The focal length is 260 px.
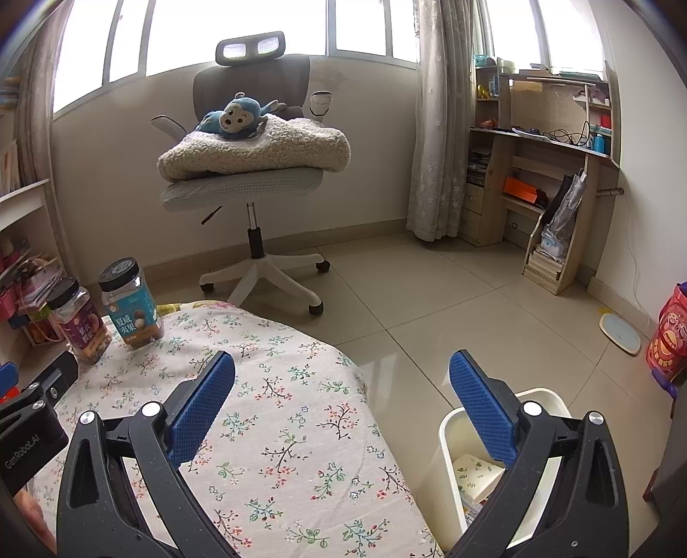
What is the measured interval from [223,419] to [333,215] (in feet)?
4.12

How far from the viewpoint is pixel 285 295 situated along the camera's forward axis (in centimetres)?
103.7

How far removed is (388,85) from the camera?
3.858ft

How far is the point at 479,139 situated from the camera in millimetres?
1279

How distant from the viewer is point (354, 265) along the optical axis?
125.1 centimetres

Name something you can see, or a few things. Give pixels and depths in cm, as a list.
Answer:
- floral paper cup [475, 473]: 35.4 cm
- white trash bin [445, 433]: 29.2 cm

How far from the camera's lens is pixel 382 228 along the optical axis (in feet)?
5.13

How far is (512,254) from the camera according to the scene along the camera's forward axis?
1.37 meters

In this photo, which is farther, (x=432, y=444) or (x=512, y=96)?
(x=512, y=96)

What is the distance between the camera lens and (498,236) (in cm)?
149.2

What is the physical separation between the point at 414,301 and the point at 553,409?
0.72 metres

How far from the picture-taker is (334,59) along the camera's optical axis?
101.5 centimetres

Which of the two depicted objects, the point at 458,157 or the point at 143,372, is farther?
the point at 458,157

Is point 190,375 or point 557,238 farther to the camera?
point 557,238

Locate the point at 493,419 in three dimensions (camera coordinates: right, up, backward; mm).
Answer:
(50, -47, -70)

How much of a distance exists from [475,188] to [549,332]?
914mm

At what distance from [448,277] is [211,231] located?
1165mm

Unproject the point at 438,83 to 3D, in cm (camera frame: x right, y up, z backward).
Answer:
(46.2, 95.9, -96.6)
